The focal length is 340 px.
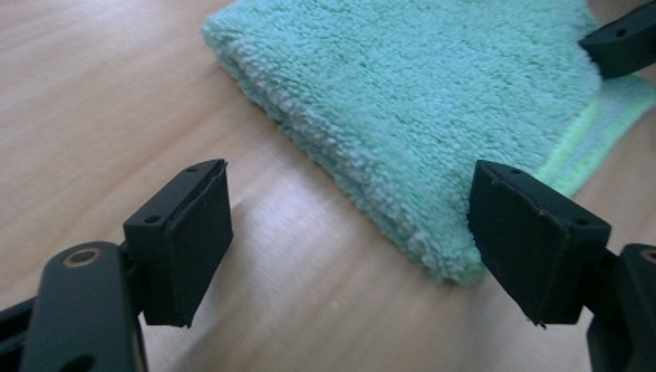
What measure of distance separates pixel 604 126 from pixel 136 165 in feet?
0.56

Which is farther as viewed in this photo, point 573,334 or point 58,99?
point 58,99

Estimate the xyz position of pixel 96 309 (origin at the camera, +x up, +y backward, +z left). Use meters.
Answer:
(-0.019, -0.052, 0.036)

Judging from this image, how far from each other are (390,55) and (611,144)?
9.3 centimetres

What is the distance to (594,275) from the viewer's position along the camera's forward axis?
0.06 m

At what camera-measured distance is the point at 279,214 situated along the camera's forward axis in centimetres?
11.1

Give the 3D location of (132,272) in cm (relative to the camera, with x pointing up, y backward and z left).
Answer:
(-1.6, -6.3, 3.7)

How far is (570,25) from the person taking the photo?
0.14 metres

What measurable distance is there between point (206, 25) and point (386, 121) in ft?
0.22

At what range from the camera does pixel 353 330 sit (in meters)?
0.10

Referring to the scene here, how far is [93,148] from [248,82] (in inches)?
2.31

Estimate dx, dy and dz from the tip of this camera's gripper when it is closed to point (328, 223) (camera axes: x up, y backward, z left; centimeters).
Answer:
(-1.7, -0.4, 0.5)

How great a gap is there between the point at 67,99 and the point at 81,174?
0.03 m

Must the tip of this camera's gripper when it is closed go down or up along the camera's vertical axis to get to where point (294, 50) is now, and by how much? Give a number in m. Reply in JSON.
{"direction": "up", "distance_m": 0.039}

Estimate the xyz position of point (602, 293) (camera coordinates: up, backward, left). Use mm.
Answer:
(-20, -62, -51)

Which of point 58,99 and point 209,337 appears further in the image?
point 58,99

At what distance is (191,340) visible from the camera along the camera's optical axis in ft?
0.31

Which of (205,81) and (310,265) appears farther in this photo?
(205,81)

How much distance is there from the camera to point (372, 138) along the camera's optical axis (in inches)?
3.96

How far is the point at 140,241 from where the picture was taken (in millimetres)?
64

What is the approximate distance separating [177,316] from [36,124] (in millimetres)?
102

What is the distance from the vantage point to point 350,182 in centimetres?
11.1

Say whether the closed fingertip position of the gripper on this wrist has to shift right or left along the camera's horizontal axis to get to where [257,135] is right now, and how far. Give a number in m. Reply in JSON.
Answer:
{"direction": "left", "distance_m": 0.031}

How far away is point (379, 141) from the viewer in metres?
0.10

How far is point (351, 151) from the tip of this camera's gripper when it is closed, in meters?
0.01
